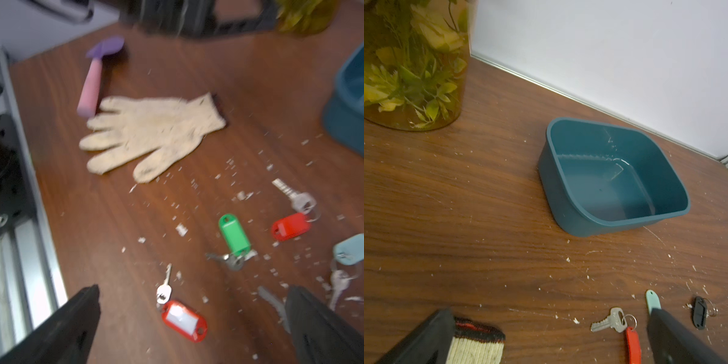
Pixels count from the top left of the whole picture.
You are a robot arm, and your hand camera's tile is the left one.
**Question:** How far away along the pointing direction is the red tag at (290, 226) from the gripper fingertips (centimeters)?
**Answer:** 13.0 centimeters

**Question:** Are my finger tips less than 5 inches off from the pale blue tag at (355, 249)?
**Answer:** nope

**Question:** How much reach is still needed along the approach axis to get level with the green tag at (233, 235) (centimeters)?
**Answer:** 13.0 centimeters

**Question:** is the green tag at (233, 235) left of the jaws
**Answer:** nope

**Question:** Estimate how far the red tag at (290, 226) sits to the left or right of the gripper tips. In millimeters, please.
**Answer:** right by 123 millimeters

